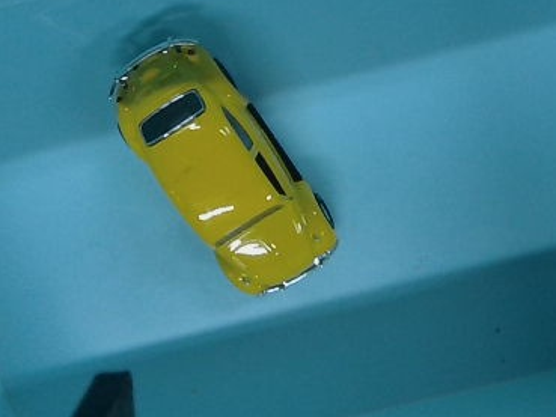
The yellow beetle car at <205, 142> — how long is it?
10.4 cm
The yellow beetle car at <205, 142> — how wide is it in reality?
4.4 cm
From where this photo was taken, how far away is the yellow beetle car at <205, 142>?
23.9 cm
